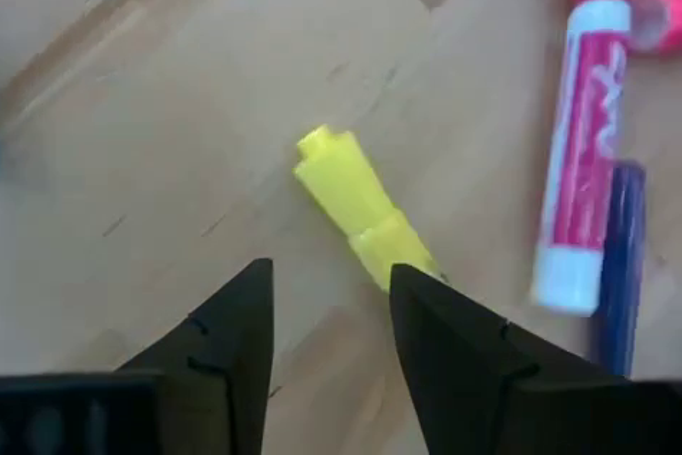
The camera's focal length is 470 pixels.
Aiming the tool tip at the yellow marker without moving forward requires 0.3 inches right and 0.5 inches up.
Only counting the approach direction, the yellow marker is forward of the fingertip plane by 0.6 inches.
